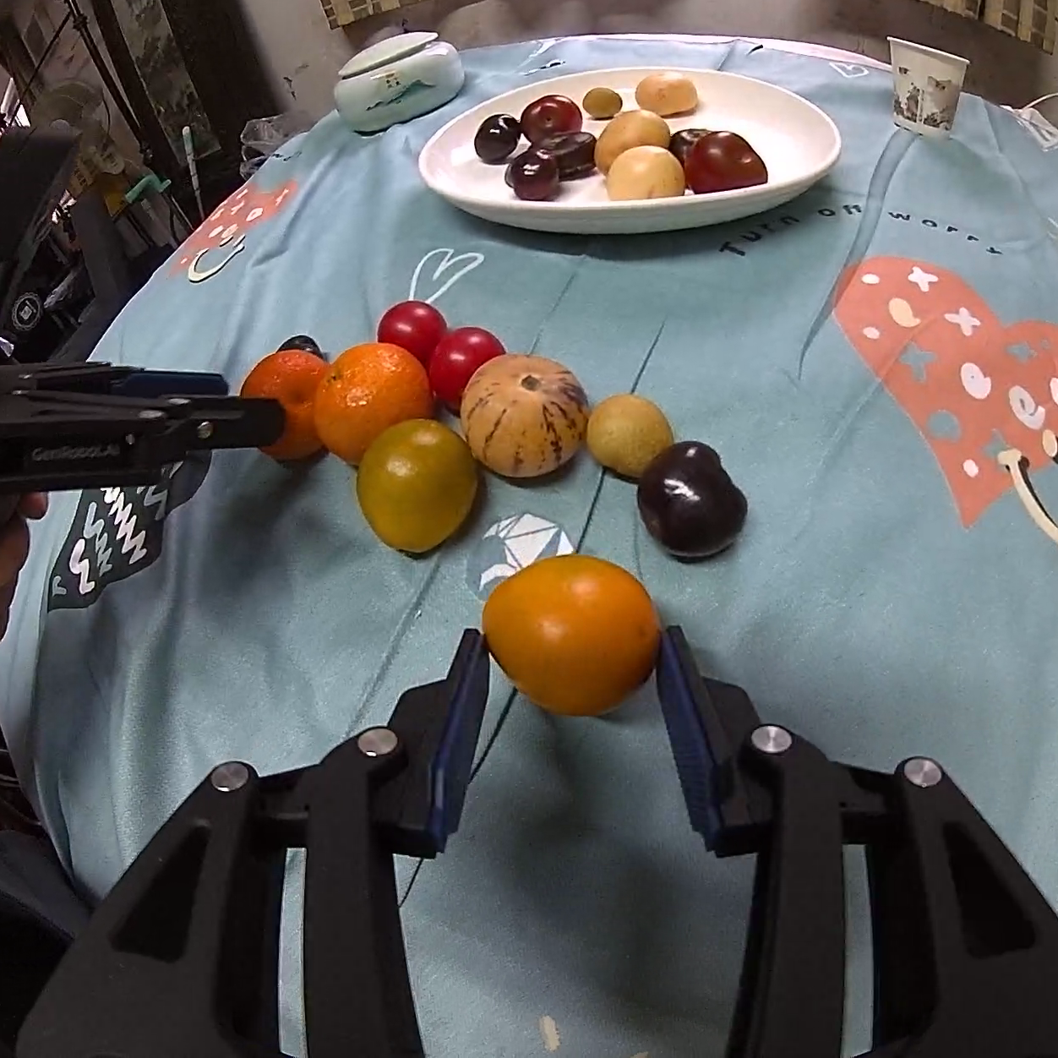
[request] Not the length, the width: how wide is the smooth yellow-orange fruit at column 571, row 629?
[reply] around 3.5 cm
[request] Which of the smooth yellow-orange fruit at column 571, row 629 and the white plate at column 792, row 133 is at the greater distance from the camera?
[reply] the white plate
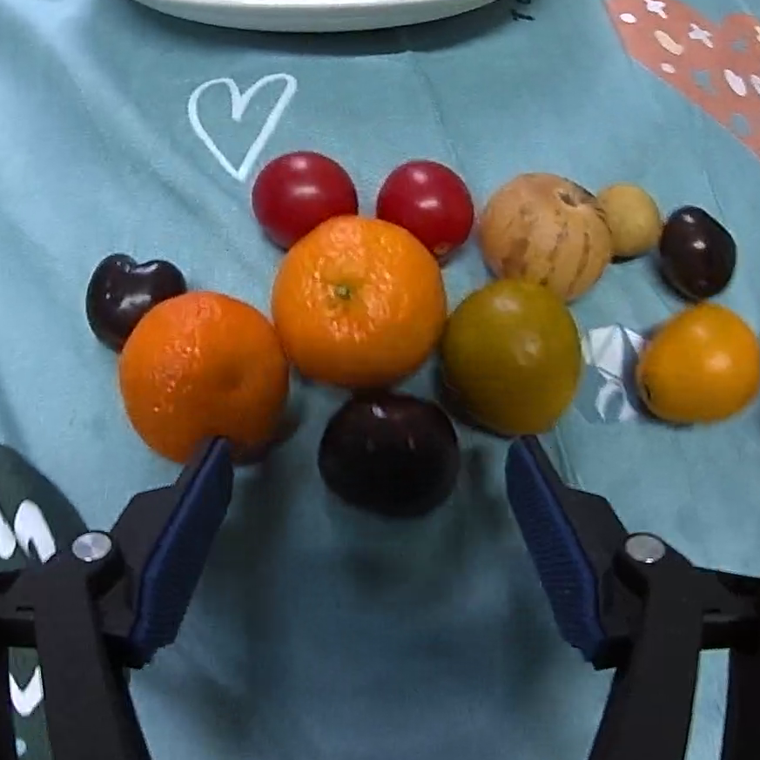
[request] Not the length, the width: how wide is the orange fruit at column 357, row 292?
[reply] around 4.3 cm
[request] Which of the orange fruit at column 357, row 292 and the dark cherry at column 696, row 245 is at the greater distance from the camera?
[reply] the dark cherry
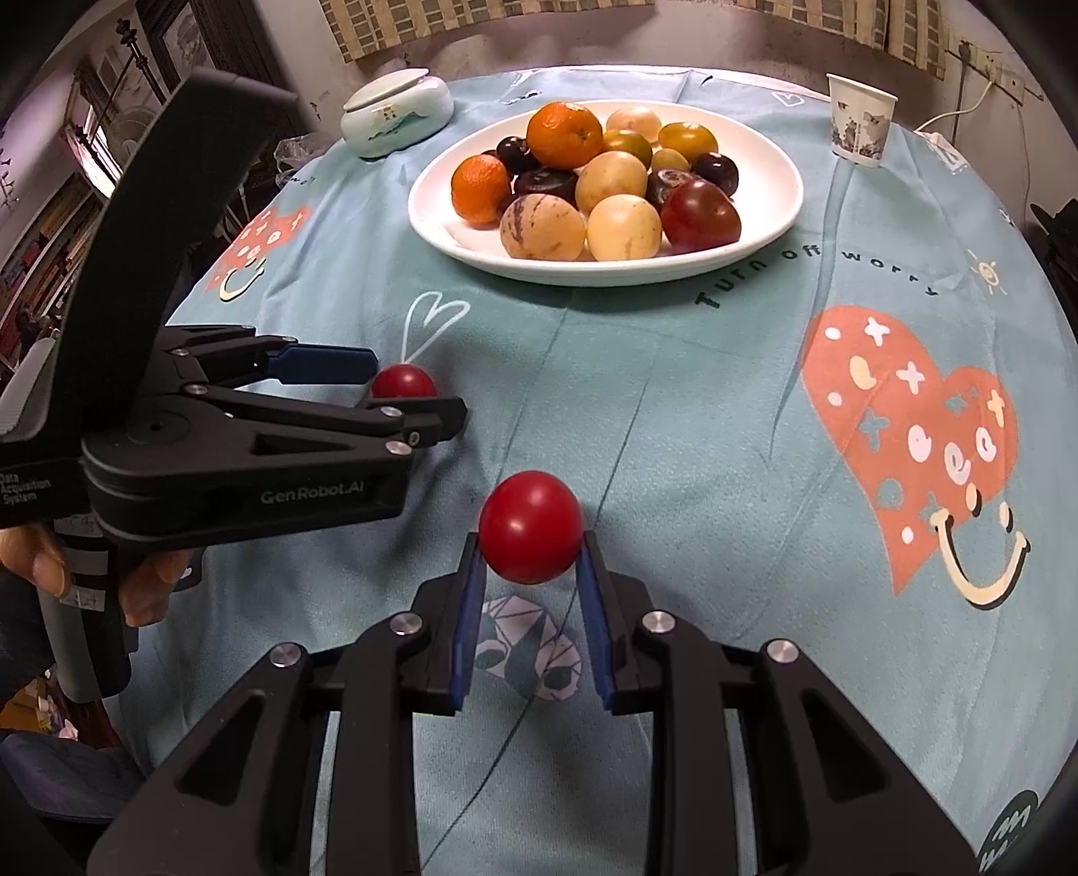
[request] Not the length, the width: how wide is the round red fruit at column 529, row 521?
[reply] around 2.8 cm
[request] Which of the white plate at column 769, row 199 and the round red fruit at column 529, row 521 is at the greater distance from the camera?
[reply] the white plate
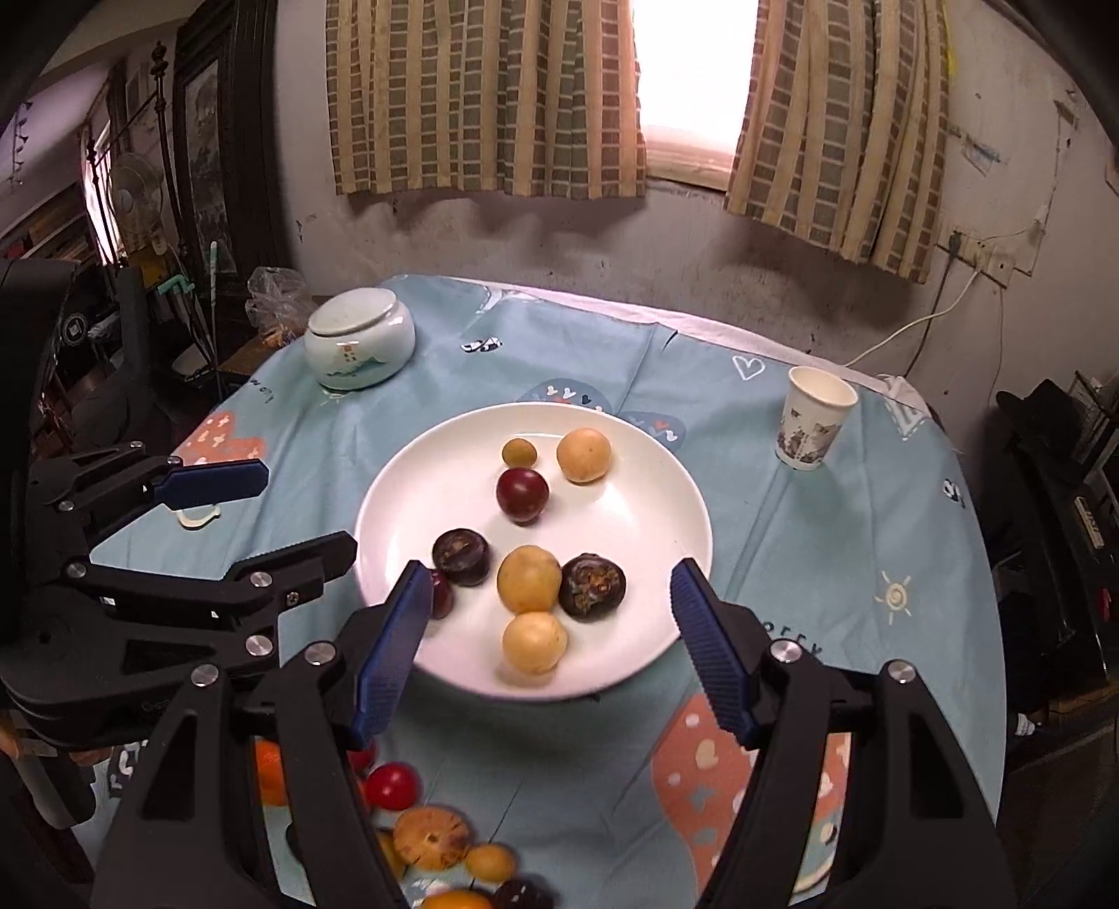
[request] Not the length, the width: how wide is the dark brown fruit at column 592, row 585?
[reply] around 4.2 cm
[request] Which of the dark brown fruit at column 592, row 585 and the white plate at column 643, row 516 is at the greater distance from the camera?
[reply] the white plate
